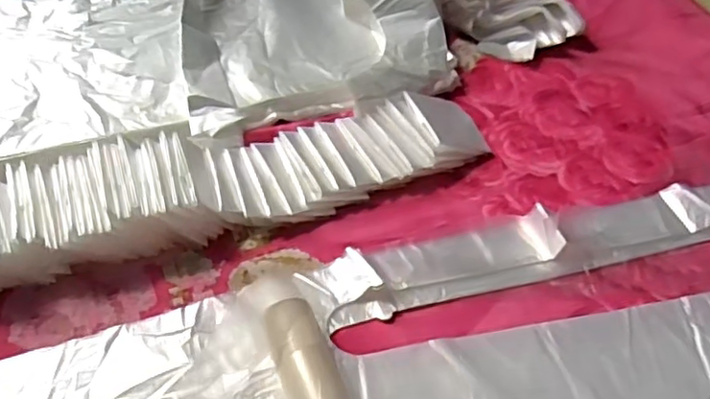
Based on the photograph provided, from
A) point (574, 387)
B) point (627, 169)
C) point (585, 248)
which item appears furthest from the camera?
point (627, 169)

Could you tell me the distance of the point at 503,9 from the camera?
2.472ft

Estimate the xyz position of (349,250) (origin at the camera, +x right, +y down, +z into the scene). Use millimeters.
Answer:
(-6, 42, 517)

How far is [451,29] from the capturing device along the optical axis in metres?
0.738

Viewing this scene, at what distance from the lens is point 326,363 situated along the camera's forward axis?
1.381 feet

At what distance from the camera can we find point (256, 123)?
2.012 feet

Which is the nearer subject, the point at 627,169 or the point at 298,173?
the point at 298,173

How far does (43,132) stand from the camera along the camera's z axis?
1.869 feet

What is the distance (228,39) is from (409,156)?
0.256 m

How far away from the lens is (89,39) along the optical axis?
0.676 metres

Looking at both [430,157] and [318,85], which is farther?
[318,85]

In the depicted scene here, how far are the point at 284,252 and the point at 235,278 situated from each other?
47mm

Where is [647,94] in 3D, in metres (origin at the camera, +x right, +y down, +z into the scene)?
(0.293, -0.106, 0.688)

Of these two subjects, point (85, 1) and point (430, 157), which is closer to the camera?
point (430, 157)

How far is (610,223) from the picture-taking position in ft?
1.841

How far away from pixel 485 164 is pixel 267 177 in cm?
20.5

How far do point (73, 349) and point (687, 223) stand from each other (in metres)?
0.505

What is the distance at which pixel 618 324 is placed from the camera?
498 millimetres

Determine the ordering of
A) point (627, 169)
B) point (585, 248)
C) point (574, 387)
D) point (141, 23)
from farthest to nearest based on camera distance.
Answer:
point (141, 23) → point (627, 169) → point (585, 248) → point (574, 387)

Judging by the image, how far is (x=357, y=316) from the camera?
484mm

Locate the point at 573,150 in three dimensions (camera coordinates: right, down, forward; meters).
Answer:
(0.202, -0.046, 0.627)

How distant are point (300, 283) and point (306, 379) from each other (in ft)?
0.331

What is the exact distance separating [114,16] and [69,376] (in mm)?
439
